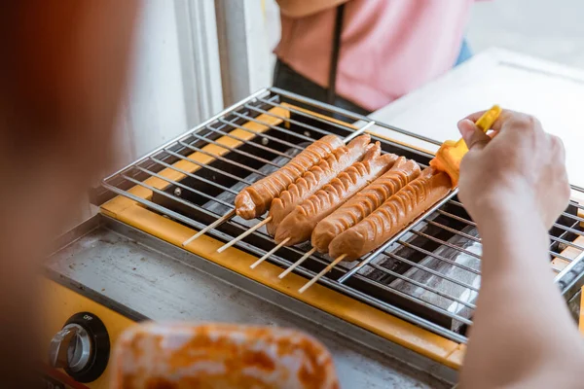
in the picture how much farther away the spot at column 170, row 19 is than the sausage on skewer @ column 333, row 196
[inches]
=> ~11.8in
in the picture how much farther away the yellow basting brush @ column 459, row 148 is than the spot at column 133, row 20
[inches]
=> ~19.0in
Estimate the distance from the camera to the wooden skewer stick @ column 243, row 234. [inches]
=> ~34.4in
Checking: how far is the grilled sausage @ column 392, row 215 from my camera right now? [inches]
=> ~34.1in
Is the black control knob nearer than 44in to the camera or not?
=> Yes
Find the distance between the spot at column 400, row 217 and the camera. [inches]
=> ~34.3in
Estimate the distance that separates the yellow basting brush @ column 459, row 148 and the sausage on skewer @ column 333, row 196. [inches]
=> ~4.8in
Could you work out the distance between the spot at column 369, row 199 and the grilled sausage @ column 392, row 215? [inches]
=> ~1.3in
